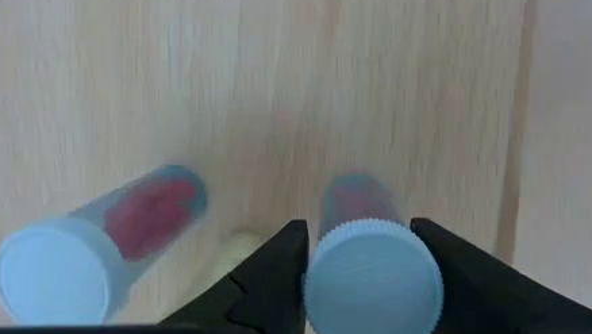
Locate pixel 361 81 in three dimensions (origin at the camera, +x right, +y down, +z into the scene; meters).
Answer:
(0.020, -0.026, 0.134)

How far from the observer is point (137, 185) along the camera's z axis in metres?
0.132

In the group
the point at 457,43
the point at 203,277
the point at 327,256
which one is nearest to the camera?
the point at 327,256

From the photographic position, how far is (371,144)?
13.8 cm

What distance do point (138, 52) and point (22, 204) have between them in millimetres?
73

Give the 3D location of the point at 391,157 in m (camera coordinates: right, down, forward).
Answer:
(0.030, -0.003, 0.138)

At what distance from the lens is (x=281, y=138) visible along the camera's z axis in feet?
0.467

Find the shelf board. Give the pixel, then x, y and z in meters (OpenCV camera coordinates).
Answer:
[422, 52], at (0.038, -0.035, 0.129)

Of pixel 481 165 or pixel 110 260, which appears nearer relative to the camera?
pixel 110 260

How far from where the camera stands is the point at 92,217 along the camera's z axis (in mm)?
102

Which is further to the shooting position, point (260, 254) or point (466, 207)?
point (466, 207)

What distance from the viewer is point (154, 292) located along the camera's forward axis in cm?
16.3

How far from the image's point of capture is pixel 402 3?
0.127 m

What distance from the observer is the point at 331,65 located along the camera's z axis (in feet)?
0.441

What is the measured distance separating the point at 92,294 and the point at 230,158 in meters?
0.065

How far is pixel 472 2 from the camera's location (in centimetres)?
12.4

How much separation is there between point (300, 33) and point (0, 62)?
0.338 feet

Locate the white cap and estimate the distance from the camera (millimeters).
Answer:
(327, 302), 77 millimeters

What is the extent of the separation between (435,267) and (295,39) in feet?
0.278
